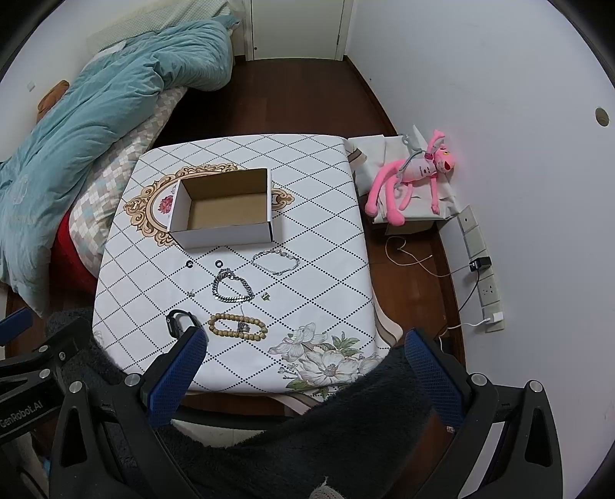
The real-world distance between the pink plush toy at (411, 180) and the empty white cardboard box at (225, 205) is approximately 71 centimetres.
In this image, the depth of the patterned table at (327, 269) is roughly 42 centimetres.
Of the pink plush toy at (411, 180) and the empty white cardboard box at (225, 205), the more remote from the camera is the pink plush toy.
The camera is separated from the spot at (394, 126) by 113 centimetres.
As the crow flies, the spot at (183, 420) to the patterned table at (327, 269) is 39 centimetres.
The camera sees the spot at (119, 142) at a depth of 50 centimetres.
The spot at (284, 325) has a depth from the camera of 38 centimetres.
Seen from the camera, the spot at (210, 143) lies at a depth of 52 centimetres.
